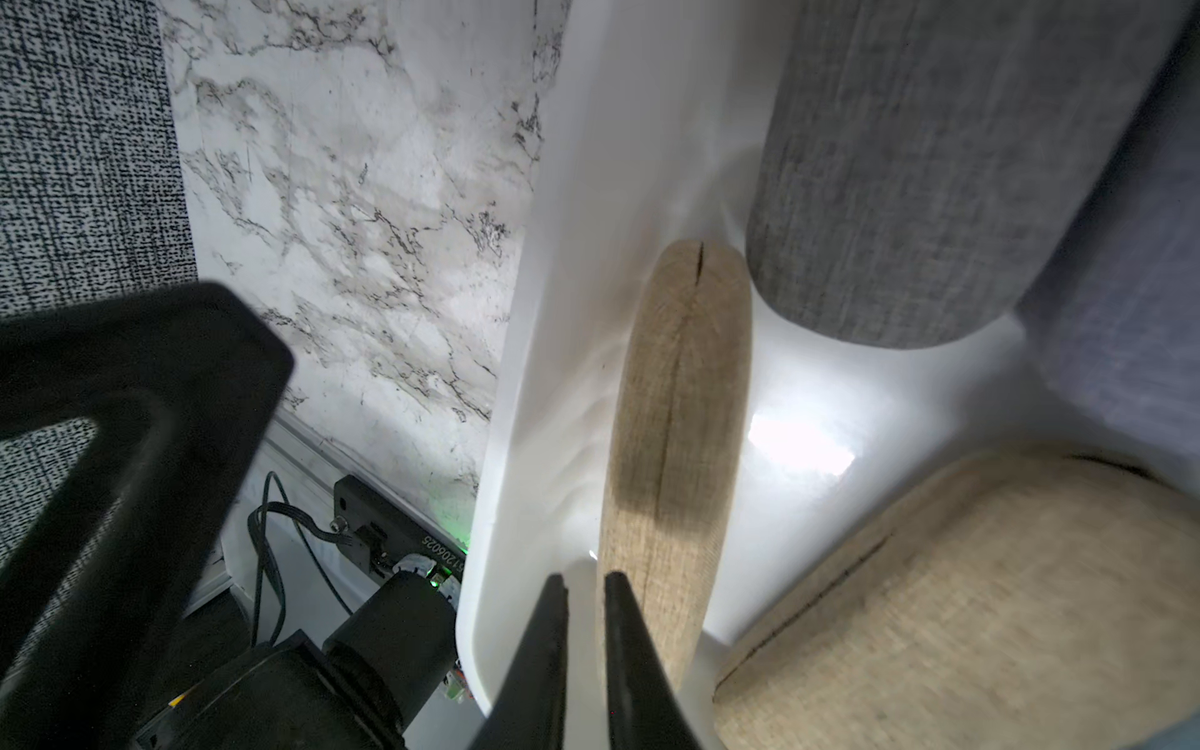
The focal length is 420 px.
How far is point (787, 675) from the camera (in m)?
0.133
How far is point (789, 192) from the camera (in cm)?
9.3
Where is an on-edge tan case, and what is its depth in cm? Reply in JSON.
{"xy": [675, 416], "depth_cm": 9.9}
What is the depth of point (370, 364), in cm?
23.8
